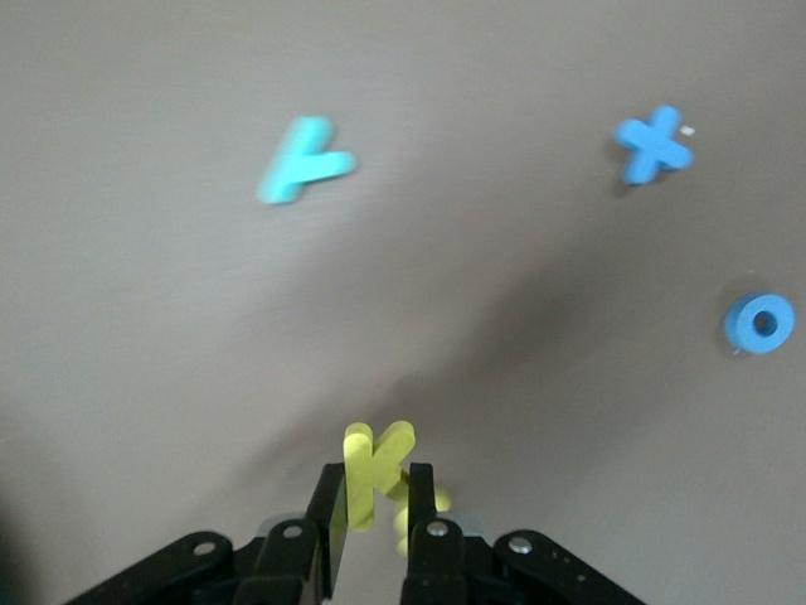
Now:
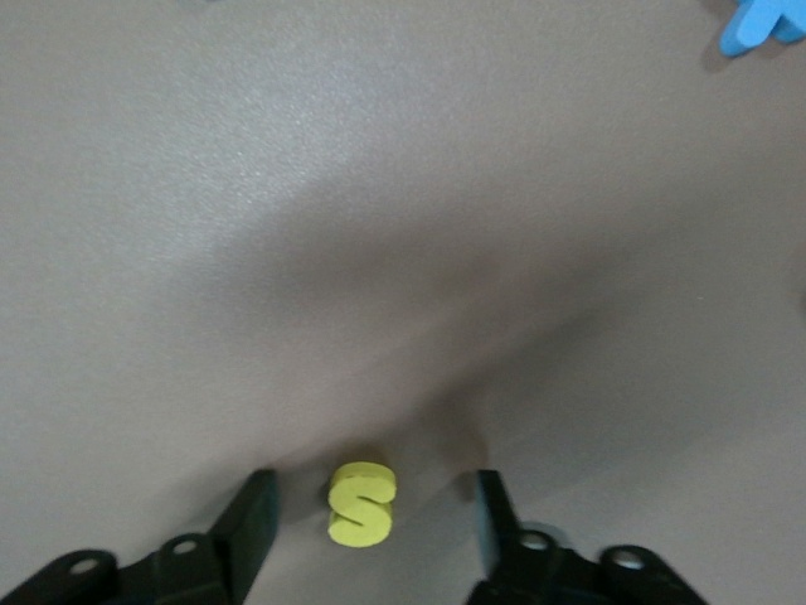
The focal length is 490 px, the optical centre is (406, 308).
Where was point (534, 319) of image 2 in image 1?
[525, 379]
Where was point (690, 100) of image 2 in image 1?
[610, 217]
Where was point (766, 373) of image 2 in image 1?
[699, 392]
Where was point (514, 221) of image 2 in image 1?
[501, 315]
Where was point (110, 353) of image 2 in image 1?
[241, 441]
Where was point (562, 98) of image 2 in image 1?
[521, 231]
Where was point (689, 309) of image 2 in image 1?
[634, 356]
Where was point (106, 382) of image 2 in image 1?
[240, 460]
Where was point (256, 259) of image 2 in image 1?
[331, 366]
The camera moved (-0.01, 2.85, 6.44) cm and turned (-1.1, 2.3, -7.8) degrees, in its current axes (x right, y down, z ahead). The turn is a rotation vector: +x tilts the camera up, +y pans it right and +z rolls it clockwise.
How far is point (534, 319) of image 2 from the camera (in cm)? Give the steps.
Match in image 1: (525, 379)
Lens distortion: small
Without the rotation = (525, 379) rotated by (1.1, -2.3, 7.8) degrees = (494, 383)
Shift in y = 383 - 319 = 64 px
Pixels from centre = 383 - 308 = 75 px
Depth = (focal length * move down - pixels from centre * move ahead) / shift = (490 * 2.85 - 75 * 6.44) / 64 = (1396.5 - 483) / 64 = 913.5 / 64 = 14.3 cm
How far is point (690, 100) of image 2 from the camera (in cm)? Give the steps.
Match in image 1: (610, 217)
Lens distortion: small
Without the rotation = (610, 217) rotated by (1.1, -2.3, 7.8) degrees = (599, 236)
Shift in y = 236 - 100 = 136 px
Pixels from centre = 236 - 308 = -72 px
Depth = (focal length * move down - pixels from centre * move ahead) / shift = (490 * 2.85 - (-72) * 6.44) / 136 = (1396.5 - (-463.68)) / 136 = 1860.18 / 136 = 13.7 cm
